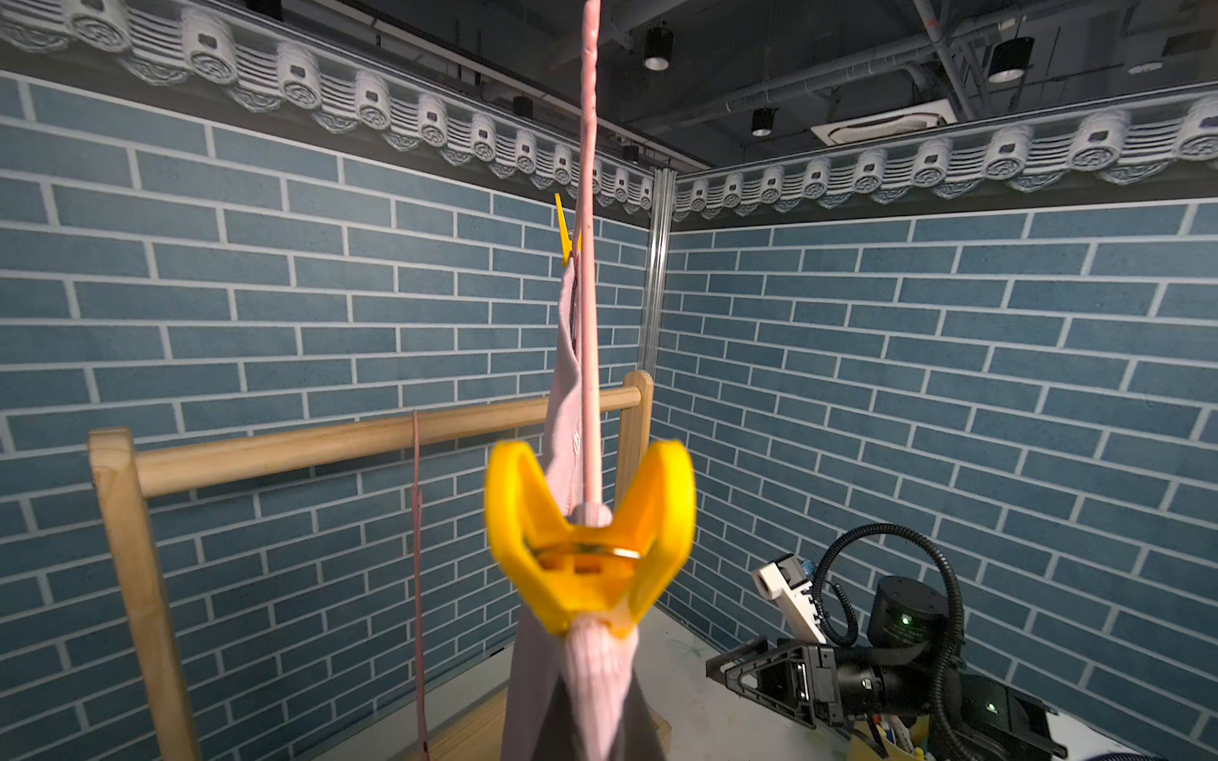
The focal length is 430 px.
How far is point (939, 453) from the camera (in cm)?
65.3
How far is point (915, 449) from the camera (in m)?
0.674
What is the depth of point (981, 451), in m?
0.617
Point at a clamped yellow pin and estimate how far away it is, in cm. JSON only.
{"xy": [615, 550], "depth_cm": 7.7}
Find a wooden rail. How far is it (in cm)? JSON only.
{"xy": [133, 477], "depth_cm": 25.8}
